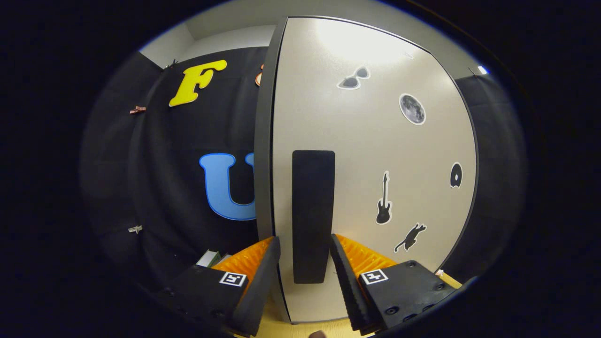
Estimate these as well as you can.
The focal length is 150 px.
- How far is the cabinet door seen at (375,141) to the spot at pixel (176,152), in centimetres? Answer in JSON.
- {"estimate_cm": 69.2}
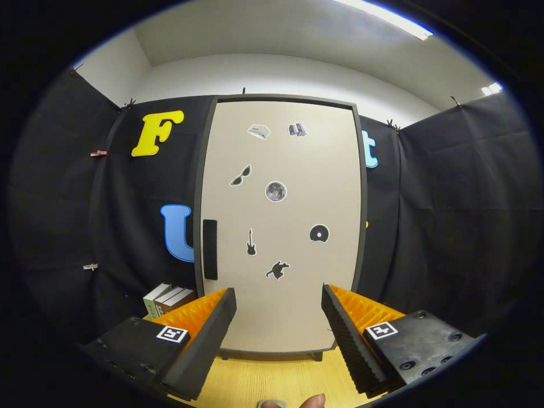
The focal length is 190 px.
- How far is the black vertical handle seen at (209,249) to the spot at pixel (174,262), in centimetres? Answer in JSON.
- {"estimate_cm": 57.1}
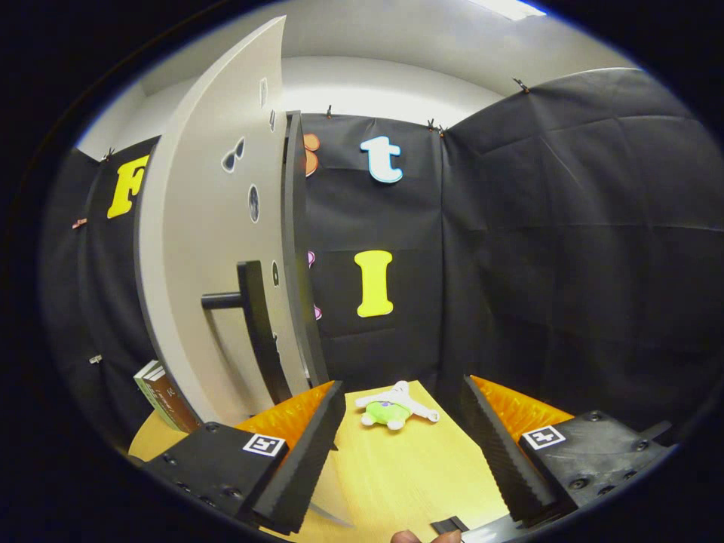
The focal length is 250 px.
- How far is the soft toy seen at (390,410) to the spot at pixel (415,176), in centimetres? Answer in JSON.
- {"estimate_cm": 117.3}
